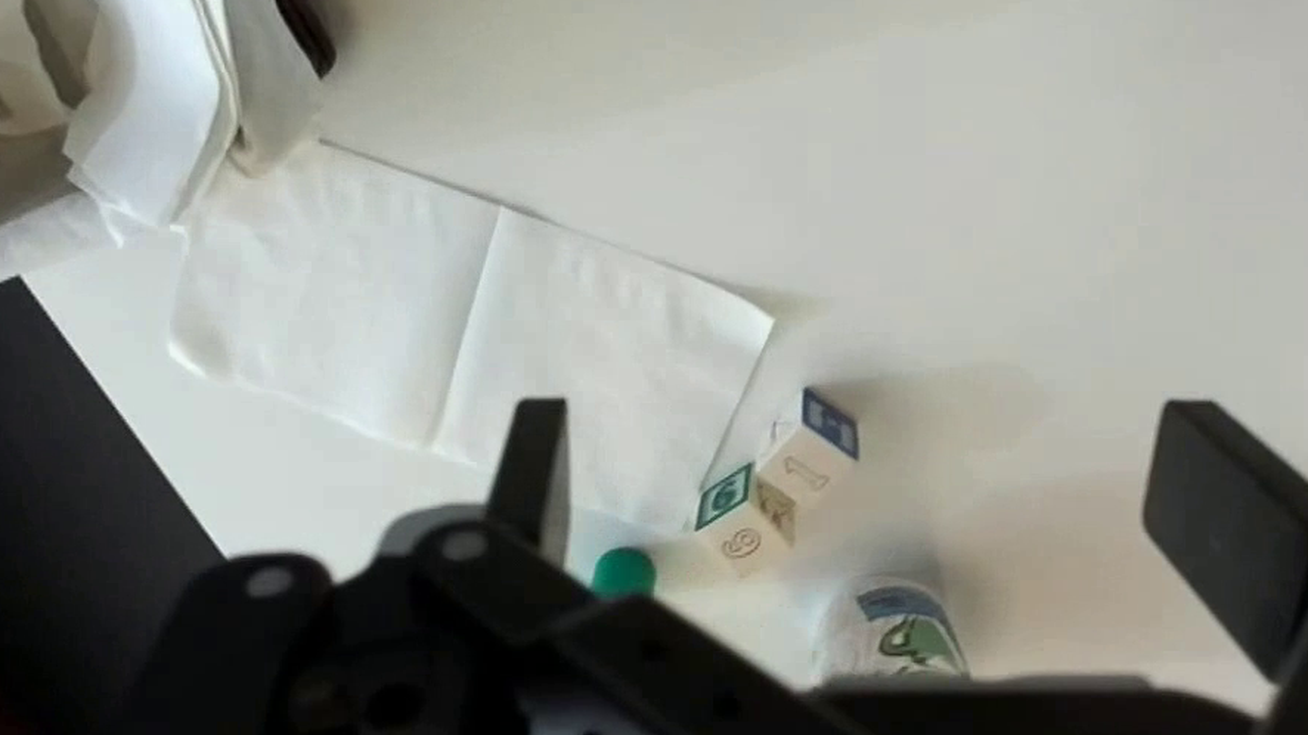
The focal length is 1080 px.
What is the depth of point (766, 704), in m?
0.085
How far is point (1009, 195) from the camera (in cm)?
40.3
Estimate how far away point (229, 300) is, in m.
0.469
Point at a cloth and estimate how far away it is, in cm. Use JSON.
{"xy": [389, 300], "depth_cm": 45.9}
